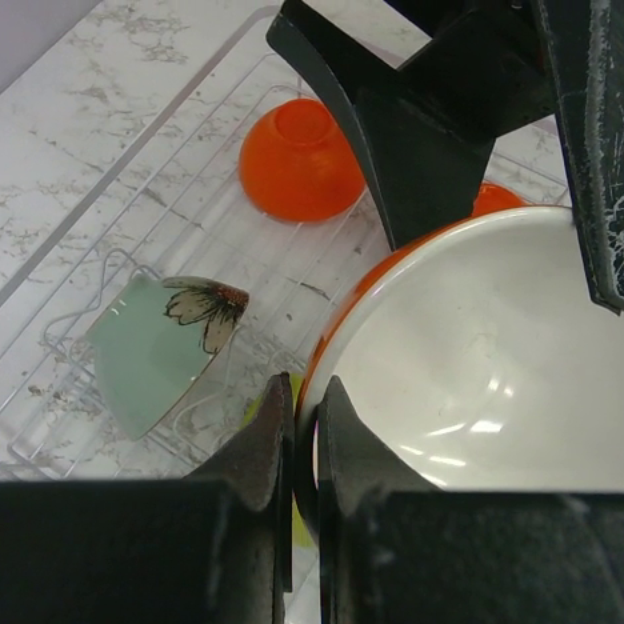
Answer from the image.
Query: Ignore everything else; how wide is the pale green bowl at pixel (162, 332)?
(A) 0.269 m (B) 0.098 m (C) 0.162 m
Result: B
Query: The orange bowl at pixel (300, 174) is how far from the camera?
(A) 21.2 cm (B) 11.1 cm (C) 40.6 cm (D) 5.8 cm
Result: C
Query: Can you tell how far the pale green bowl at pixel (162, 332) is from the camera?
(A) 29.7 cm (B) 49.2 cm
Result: A
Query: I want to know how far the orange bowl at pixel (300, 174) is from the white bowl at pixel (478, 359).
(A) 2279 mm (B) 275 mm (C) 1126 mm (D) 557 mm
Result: B
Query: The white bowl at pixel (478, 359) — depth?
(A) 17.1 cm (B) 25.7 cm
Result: A
